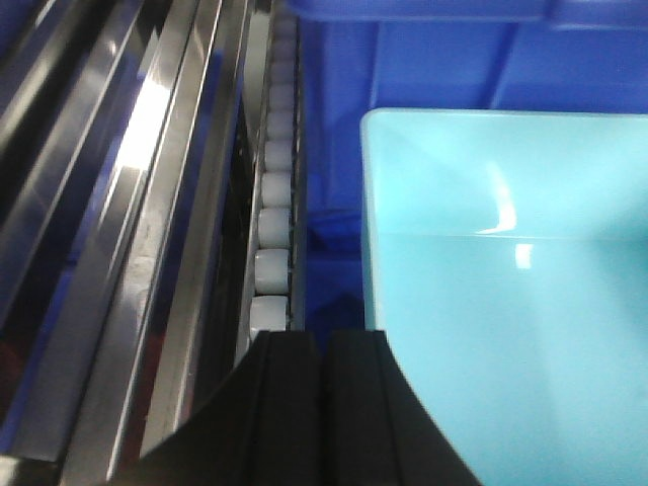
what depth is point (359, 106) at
Roughly 31.4 centimetres.
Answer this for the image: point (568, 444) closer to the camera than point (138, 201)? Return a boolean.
True
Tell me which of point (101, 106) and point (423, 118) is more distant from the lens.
Point (101, 106).
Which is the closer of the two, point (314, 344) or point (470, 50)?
Point (314, 344).
